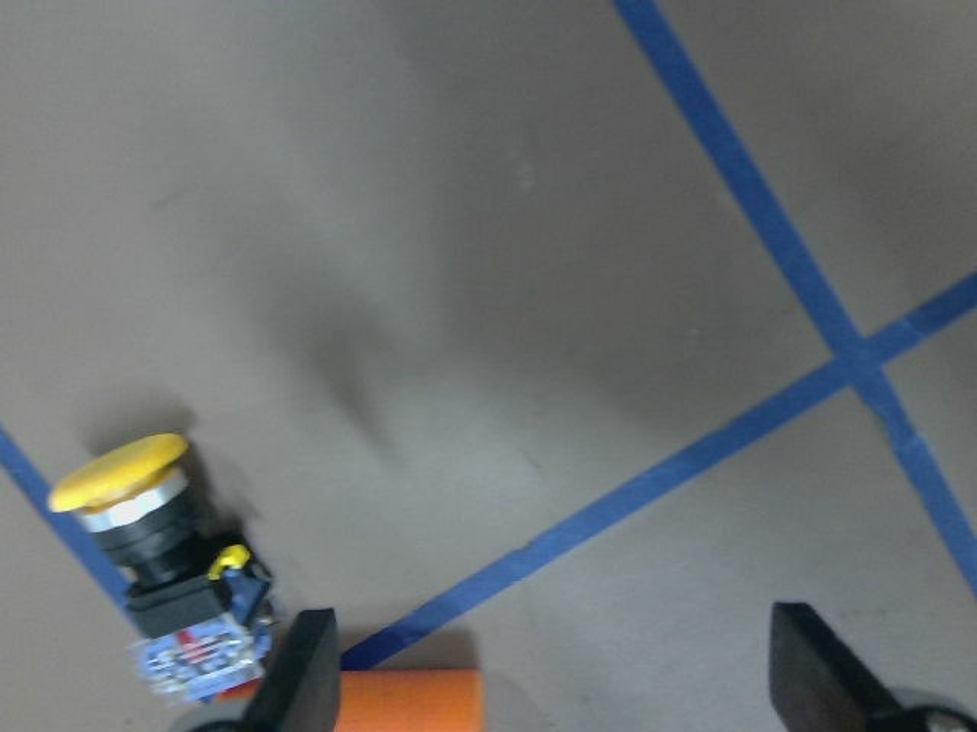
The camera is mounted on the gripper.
(1) How far is it, along the gripper's heading, from the fingertips to the yellow button at (138, 465) (centimetres)? No need to be exact. Tell me briefly.
Solution: It's 4 centimeters.
(2) What is the two-direction offset between the gripper axis and the yellow button at (138, 465) (centimetres)? No need to be exact. Tell me briefly.
Solution: Translate 11 centimeters left and 3 centimeters up.
